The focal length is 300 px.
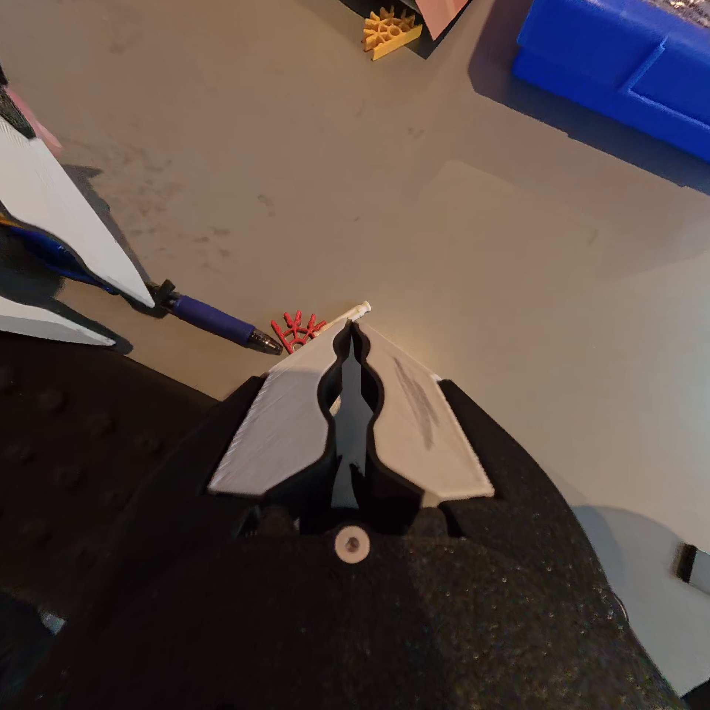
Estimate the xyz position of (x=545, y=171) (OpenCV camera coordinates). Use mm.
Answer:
(117, -113, 183)

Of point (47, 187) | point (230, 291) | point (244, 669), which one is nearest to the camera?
point (244, 669)

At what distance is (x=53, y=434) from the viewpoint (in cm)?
12.2

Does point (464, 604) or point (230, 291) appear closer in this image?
point (464, 604)

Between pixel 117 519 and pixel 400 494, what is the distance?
12.3 centimetres

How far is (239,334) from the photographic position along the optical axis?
146mm

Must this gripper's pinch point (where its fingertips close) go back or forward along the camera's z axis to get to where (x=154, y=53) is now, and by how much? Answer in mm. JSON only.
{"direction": "forward", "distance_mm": 21}

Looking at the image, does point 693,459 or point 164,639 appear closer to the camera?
point 164,639

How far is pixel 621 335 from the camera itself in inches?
6.74

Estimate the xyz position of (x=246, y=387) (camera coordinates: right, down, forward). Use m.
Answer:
(-0.033, 0.010, 0.092)

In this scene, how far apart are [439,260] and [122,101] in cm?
20.0

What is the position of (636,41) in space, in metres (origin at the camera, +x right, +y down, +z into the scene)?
(0.135, -0.150, 0.142)

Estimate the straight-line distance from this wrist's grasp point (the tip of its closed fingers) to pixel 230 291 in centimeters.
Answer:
6.9

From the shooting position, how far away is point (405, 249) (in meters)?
0.169

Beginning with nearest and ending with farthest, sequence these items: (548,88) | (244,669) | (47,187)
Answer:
1. (244,669)
2. (47,187)
3. (548,88)

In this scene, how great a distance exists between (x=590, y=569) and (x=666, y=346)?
0.617ft

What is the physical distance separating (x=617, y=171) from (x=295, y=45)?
0.215 m

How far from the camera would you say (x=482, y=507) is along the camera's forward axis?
0.061m

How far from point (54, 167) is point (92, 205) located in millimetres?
70

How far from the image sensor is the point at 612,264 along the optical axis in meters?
0.177

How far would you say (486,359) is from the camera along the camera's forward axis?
0.535 feet

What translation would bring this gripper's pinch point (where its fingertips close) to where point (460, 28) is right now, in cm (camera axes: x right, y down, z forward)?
(6.8, -19.8, 4.2)

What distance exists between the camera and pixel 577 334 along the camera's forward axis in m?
0.169

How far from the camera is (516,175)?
18.2 centimetres

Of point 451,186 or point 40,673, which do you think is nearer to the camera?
point 40,673

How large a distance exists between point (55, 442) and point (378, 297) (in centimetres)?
15.7

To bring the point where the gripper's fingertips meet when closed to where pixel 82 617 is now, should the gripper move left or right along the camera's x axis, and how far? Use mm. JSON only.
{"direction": "left", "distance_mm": 42}
